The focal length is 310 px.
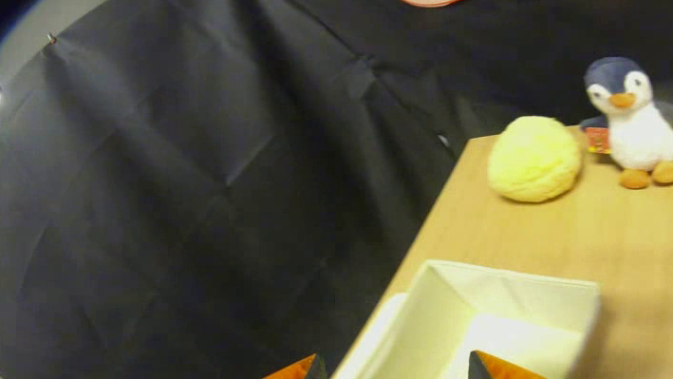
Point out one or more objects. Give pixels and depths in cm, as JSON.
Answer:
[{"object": "cream storage box", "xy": [382, 370], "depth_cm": 25.6}]

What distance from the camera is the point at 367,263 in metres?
0.96

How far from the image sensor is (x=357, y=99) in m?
0.94

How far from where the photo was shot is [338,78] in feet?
3.04

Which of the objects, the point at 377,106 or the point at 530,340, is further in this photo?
the point at 377,106

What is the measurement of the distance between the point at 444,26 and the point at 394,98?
344 mm

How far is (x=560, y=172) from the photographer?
373mm

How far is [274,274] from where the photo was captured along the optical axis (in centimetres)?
82.9

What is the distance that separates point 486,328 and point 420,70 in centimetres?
82.6

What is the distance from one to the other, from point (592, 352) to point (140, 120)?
41.83 inches

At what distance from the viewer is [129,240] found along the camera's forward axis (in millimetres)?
674

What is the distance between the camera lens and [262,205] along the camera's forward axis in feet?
2.77

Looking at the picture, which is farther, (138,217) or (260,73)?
(260,73)

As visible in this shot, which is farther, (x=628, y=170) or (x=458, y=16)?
(x=458, y=16)

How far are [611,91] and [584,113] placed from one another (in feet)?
1.25

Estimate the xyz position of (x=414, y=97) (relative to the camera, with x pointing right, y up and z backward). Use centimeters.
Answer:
(23.5, 34.5, -94.2)

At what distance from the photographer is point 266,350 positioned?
777 mm

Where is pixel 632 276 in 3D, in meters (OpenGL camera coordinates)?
(0.357, -0.108, -0.237)
